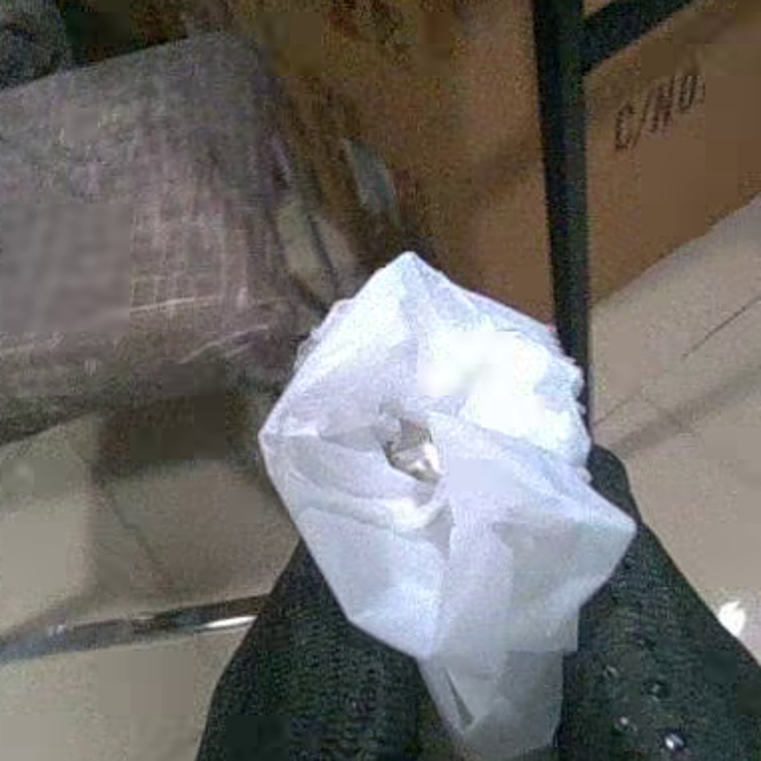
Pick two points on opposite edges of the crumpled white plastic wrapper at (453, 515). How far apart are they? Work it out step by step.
True size ≈ 2.6 cm
Endpoints: (340, 603), (582, 416)
Apparent size = √((582 − 340)² + (603 − 416)²) = 306 px
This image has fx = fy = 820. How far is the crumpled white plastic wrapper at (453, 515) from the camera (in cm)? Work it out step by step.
Distance from the camera = focal length × true size ÷ apparent size = 820 × 2.6 ÷ 306 = 7.0 cm
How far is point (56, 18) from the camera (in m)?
0.810
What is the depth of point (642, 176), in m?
0.796
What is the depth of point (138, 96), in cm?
64.1
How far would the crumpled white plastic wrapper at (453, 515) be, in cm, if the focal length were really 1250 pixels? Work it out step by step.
Distance from the camera = focal length × true size ÷ apparent size = 1250 × 2.6 ÷ 306 = 10.6 cm
